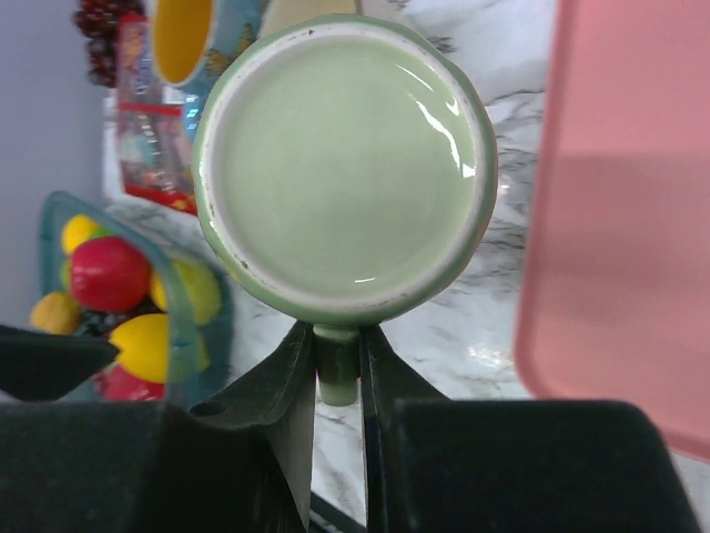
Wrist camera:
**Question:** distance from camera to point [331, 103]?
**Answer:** About 10.4 cm from the camera.

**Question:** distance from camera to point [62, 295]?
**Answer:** About 58.1 cm from the camera.

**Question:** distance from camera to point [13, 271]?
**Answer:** About 59.3 cm from the camera.

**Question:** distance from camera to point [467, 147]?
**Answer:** About 10.2 cm from the camera.

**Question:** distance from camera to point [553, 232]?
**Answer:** About 25.7 cm from the camera.

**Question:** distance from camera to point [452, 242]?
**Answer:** About 10.3 cm from the camera.

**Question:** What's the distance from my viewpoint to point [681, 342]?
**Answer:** It's about 22.1 cm away.

